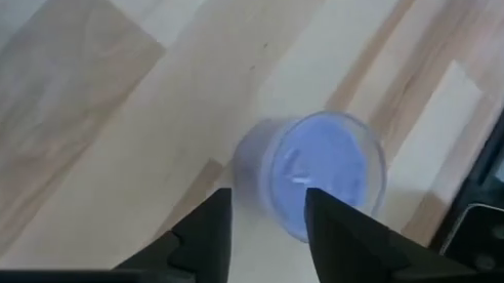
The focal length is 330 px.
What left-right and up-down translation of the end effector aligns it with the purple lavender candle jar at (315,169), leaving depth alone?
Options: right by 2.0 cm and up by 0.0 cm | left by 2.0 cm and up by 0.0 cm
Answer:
right by 2.0 cm and up by 0.0 cm
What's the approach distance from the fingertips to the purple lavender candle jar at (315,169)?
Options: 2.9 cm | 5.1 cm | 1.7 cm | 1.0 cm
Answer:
2.9 cm
